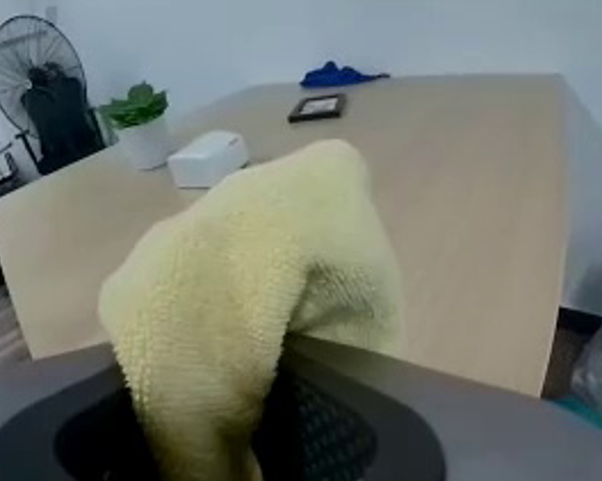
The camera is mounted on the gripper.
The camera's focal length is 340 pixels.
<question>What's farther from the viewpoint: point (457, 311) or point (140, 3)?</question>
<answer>Point (140, 3).</answer>
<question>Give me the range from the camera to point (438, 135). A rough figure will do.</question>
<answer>20 inches.</answer>
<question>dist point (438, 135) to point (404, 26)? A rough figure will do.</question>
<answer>19 inches.</answer>
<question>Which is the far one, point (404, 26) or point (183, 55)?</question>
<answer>Point (183, 55).</answer>
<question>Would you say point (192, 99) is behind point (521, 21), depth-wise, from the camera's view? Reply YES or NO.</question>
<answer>YES.</answer>
